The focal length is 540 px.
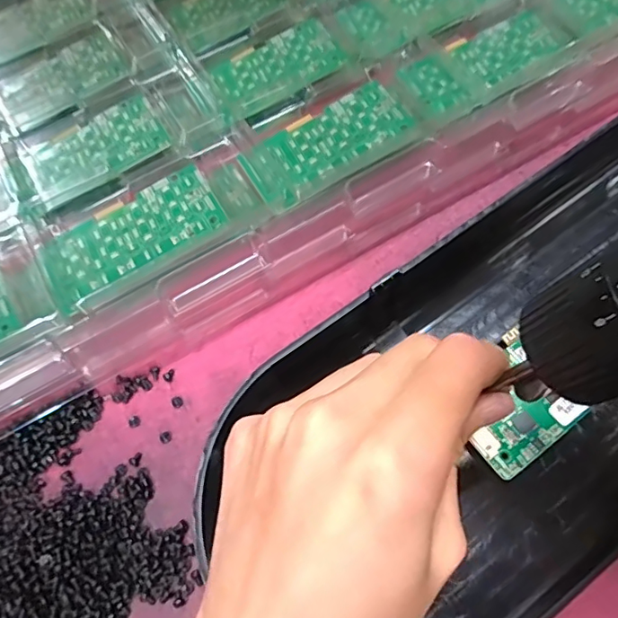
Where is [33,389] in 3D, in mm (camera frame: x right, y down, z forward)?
(-130, 38, 256)

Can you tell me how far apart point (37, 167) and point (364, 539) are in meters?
0.279

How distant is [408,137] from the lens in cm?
30.1

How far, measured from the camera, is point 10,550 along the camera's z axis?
0.233 m

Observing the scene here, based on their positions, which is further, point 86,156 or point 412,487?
point 86,156

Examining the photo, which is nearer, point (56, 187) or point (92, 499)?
point (92, 499)

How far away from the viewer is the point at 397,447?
0.447 feet

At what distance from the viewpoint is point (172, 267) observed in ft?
0.919

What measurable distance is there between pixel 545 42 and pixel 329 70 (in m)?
0.130

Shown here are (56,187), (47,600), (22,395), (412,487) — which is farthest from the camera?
(56,187)

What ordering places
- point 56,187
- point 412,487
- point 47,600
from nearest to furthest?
point 412,487 → point 47,600 → point 56,187

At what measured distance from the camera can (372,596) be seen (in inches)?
5.48

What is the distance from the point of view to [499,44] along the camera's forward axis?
1.074ft

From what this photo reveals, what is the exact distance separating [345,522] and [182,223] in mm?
192

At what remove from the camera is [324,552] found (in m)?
0.140

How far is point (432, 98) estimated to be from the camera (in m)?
0.317

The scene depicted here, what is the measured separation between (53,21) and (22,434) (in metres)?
0.280

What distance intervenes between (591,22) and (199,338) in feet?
1.011

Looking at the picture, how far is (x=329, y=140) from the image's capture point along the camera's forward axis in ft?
0.999

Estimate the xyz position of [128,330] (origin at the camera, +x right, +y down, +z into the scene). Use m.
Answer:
(-0.091, 0.011, 0.275)

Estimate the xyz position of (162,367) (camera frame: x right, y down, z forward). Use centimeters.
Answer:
(-7.4, 3.0, 27.4)

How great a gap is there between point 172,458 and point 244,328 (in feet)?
0.238

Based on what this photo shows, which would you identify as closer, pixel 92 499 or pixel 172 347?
pixel 92 499
